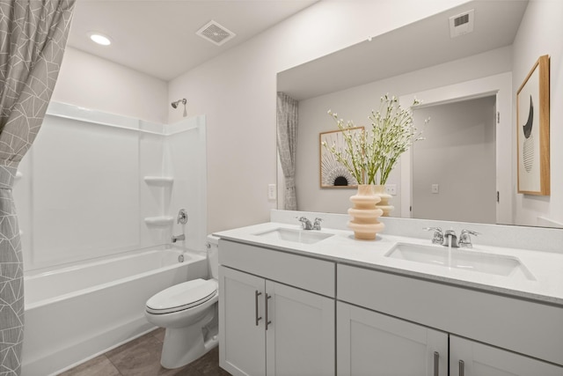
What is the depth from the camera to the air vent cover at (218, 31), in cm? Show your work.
Edges: (196, 32), (235, 35)
Real size across the view ~ 32.0 cm
Apparent size = sqrt((235 - 196)**2 + (35 - 32)**2) = 39 px
Focal length ~ 250 px
Distance = focal length * real size / apparent size = 250 * 32.0 / 39 = 205.1 cm
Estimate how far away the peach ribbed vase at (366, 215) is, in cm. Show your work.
Edges: (364, 184), (367, 240)
Real size across the view ~ 29.6 cm
Apparent size = sqrt((367 - 364)**2 + (240 - 184)**2) = 56 px
Distance = focal length * real size / apparent size = 250 * 29.6 / 56 = 132.1 cm
